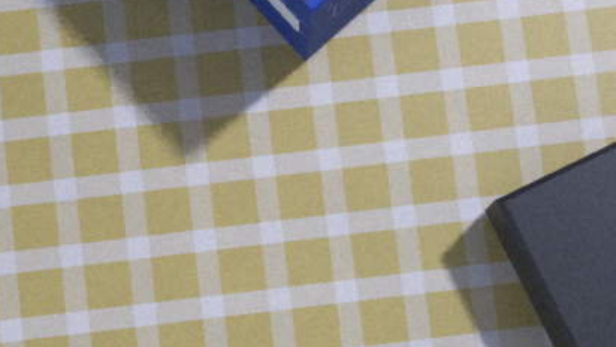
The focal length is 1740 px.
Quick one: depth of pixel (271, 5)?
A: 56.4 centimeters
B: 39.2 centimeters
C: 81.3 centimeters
A
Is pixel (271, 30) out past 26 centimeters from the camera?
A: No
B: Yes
B
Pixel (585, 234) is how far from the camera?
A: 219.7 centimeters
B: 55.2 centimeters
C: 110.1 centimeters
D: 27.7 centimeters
B
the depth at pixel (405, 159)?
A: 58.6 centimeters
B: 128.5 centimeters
A
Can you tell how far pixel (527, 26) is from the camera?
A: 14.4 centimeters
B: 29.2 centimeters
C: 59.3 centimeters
C
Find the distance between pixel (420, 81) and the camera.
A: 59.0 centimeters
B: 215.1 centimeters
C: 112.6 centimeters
A
